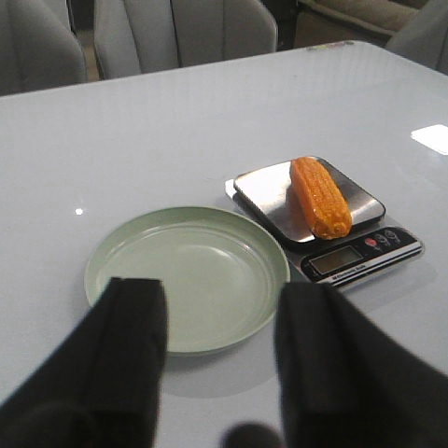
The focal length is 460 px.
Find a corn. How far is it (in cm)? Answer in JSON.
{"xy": [326, 209], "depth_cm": 45.8}
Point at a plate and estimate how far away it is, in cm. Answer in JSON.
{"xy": [221, 268], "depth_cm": 48.3}
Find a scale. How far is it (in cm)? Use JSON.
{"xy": [377, 246], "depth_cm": 48.8}
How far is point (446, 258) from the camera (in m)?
0.515
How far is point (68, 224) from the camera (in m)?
0.554
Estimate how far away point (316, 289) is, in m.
0.107
